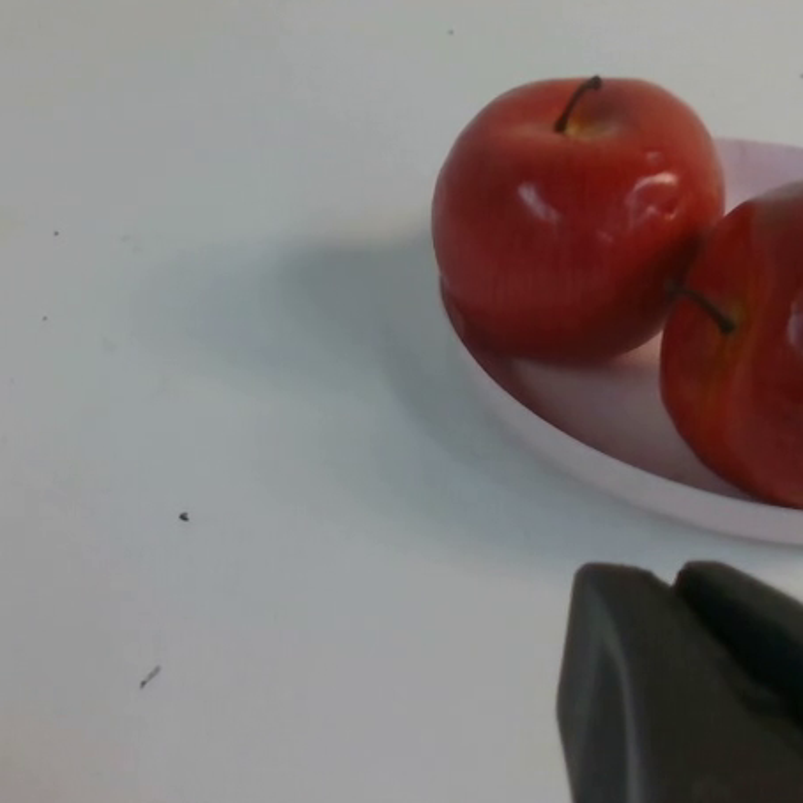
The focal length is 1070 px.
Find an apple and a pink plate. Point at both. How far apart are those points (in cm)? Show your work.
Apple: at (579, 198), depth ≈ 27.8 cm
Pink plate: at (598, 421), depth ≈ 30.8 cm
Offset across the image ≈ 5.9 cm
Depth offset = 30.8 - 27.8 = 3.0 cm
Total distance = sqrt(offset across the image^2 + depth offset^2) = sqrt(5.9^2 + 3.0^2) = 6.6 cm
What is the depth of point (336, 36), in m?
0.526
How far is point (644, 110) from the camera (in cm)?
29.0
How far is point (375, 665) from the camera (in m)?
0.255
